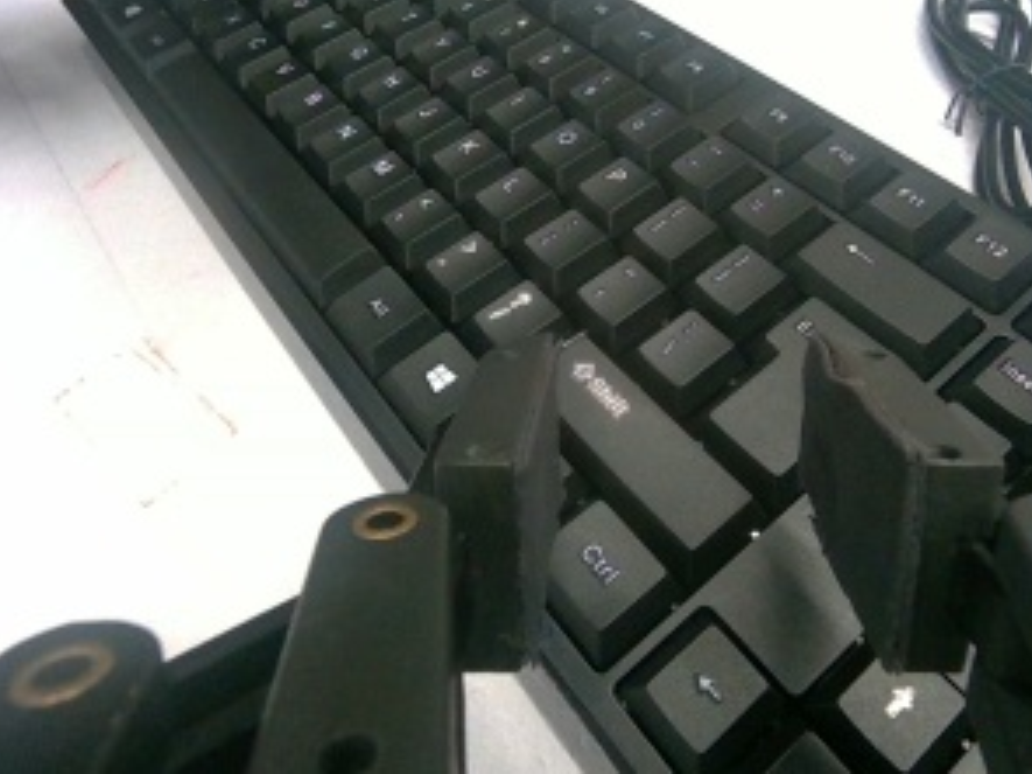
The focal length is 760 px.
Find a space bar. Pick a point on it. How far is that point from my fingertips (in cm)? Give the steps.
Where the fingertips would meet: pixel (674, 396), depth ≈ 11.2 cm
Space bar: pixel (323, 250), depth ≈ 16.8 cm
Forward = object depth - fingertip depth = 16.8 - 11.2 = 5.6 cm
Right of the fingertips ≈ -7.3 cm
Down from the fingertips ≈ -2.9 cm
Distance = √(forward² + right² + down²) = √(5.6² + (-7.3)² + (-2.9)²) = 9.6 cm
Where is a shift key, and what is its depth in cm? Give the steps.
Location: (673, 495)
Edge pixels: (607, 491), (674, 424)
Apparent span = √((674 - 607)² + (491 - 424)²) = 95 px
Physical span ≈ 1.6 cm
Distance from the camera = focal length × physical span / apparent span = 760 × 1.6 / 95 = 12.8 cm
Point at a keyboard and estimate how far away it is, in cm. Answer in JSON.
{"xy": [488, 166], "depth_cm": 17.7}
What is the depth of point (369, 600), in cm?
5.9
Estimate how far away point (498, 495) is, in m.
0.072
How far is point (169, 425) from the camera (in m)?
0.166
